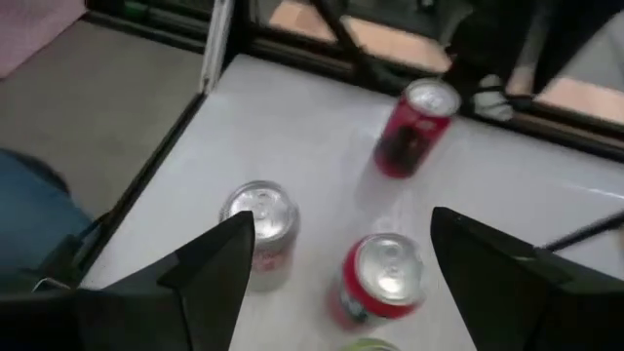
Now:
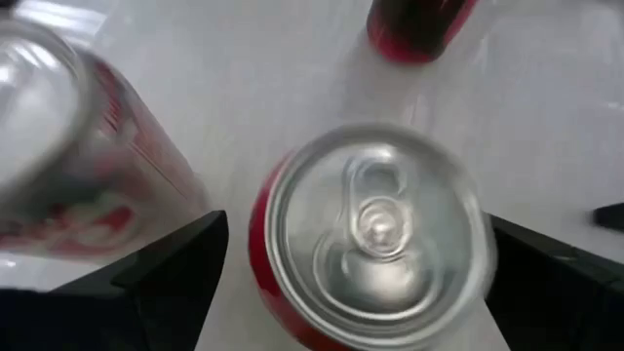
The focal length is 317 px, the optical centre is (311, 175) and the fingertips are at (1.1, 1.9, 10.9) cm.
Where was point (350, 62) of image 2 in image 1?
[364, 175]
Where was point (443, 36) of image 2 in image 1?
[415, 165]
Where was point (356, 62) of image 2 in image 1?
[367, 175]
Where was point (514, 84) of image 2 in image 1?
[458, 190]
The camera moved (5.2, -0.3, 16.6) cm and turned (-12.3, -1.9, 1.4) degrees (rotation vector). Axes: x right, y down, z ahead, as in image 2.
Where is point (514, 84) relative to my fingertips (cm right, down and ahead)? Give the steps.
Match in image 1: (458, 190)
Lens distortion: small
Without the rotation = (458, 190) rotated by (12.3, 1.9, -1.4) degrees = (473, 117)
Shift in x = 473 − 514 = -41 px
Pixels from centre = 473 − 311 = 162 px
Depth = (focal length × move right − pixels from centre × move ahead) / shift = (317 × 5.2 − 162 × 16.6) / (-41) = (1648.4 − 2689.2) / (-41) = -1040.8 / (-41) = 25.4 cm
Right of the camera ≈ 16.5 cm
Down from the camera ≈ -7.4 cm
Offset = (right, down, depth) − fingertips = (16.5, -7.4, 25.4) − (1.1, 1.9, 10.9) = (15.4, -9.3, 14.5) cm
If I closed now, would that point be between the fingertips? no
